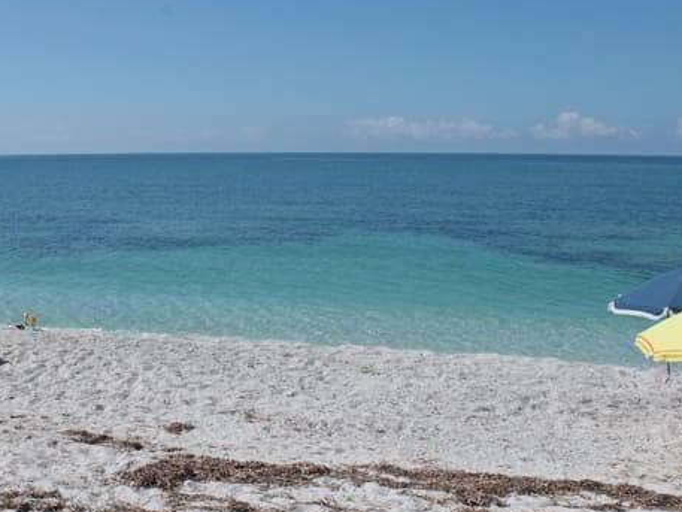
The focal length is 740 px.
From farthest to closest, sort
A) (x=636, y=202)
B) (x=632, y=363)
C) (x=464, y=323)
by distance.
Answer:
(x=636, y=202) > (x=464, y=323) > (x=632, y=363)

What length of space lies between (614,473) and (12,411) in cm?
756

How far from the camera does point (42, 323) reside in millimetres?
18249

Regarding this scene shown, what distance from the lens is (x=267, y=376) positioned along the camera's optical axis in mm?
12328

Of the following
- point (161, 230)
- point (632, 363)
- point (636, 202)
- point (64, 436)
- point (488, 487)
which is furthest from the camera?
point (636, 202)

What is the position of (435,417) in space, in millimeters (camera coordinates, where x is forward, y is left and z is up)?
(10615, -1319, -2288)

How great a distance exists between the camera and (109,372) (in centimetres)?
1190

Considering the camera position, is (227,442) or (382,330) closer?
(227,442)

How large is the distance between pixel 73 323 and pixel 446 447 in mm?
12152

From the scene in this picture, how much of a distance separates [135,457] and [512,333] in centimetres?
1216

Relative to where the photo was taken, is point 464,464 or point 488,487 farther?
point 464,464

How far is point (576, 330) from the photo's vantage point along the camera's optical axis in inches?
725

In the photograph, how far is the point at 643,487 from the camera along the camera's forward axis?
306 inches

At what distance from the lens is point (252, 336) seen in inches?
686

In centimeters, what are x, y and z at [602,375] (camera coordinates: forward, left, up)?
(1343, -456, -211)

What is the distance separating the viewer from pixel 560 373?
13453 millimetres

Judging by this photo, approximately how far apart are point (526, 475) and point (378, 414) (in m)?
2.87

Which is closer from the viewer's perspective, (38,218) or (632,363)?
(632,363)

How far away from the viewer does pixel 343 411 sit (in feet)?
35.0

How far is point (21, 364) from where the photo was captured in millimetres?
12010

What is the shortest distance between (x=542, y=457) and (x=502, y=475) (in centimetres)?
138

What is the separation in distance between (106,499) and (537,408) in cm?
714

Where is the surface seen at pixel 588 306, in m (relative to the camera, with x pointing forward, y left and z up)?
(20.86, -6.71, -1.40)
